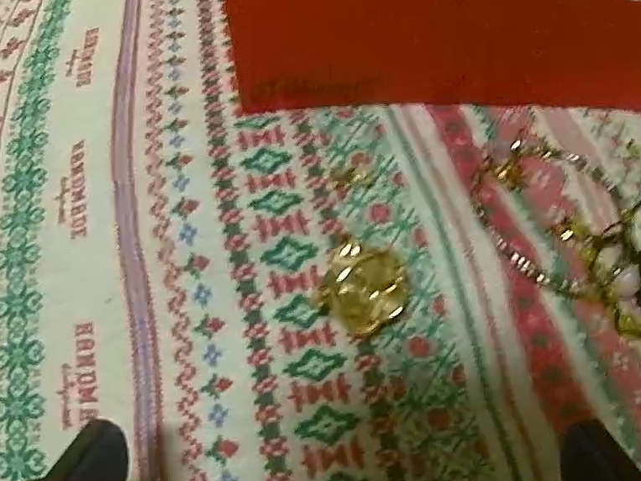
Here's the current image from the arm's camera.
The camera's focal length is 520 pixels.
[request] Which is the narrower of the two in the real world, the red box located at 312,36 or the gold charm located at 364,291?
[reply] the gold charm
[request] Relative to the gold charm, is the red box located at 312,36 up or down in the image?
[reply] up
